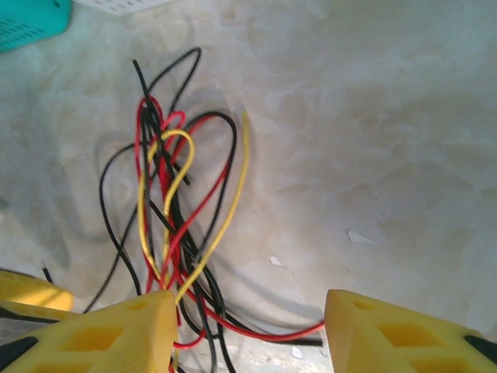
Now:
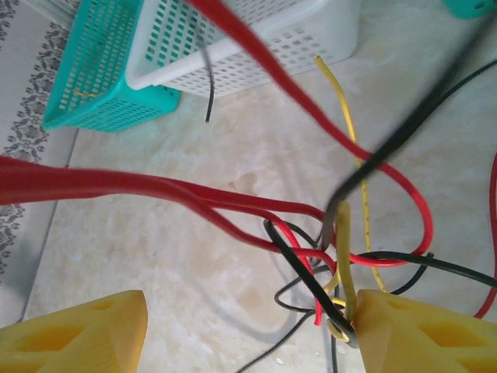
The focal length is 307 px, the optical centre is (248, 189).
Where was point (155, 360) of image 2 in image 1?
hidden
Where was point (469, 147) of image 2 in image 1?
[467, 101]
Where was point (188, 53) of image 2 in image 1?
out of view
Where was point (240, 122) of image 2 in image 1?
[158, 52]
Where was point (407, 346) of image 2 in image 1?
on the gripper
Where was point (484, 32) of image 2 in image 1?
out of view
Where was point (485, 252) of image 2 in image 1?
[478, 241]
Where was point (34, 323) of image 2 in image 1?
on the gripper
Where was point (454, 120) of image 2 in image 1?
[450, 62]
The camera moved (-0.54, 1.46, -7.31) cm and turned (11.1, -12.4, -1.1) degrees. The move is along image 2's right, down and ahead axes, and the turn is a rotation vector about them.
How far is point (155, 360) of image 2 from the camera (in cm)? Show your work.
In image 1: hidden, so can't triangulate
Depth ~ 33.6 cm
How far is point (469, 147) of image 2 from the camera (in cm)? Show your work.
In image 1: (467, 101)
Lens distortion: small
Without the rotation = (467, 101) rotated by (-11.1, 12.4, 1.1) degrees = (577, 157)
Parallax in x = 577 - 469 = 108 px
Pixels from centre = 577 - 248 = 329 px
Depth = (focal length * move right - pixels from centre * move ahead) / parallax = (307 * (-0.54) - 329 * (-7.31)) / 108 = (-165.78 - (-2404.99)) / 108 = 2239.21 / 108 = 20.7 cm
